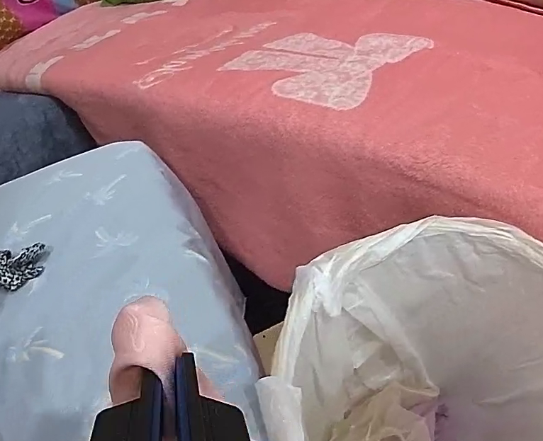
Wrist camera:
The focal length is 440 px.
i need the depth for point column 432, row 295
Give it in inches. 13.9 inches
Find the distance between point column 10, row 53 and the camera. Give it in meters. 0.918 meters
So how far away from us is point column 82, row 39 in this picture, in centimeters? 86.0 centimeters
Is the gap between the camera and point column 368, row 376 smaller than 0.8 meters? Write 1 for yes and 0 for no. 1
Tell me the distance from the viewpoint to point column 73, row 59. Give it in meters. 0.750 meters
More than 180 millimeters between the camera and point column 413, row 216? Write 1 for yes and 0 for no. 1
